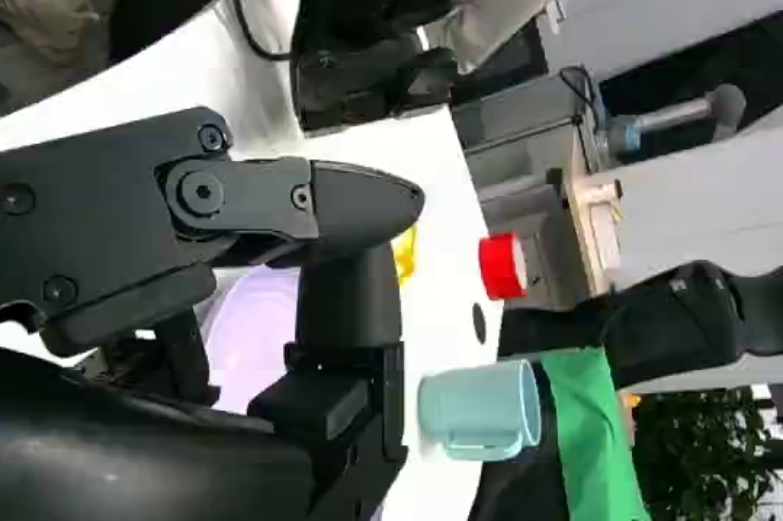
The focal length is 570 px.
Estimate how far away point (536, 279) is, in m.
1.84
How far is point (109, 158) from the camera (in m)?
0.07
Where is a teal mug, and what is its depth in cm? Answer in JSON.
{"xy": [481, 411], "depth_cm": 48.8}
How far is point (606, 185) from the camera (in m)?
1.67
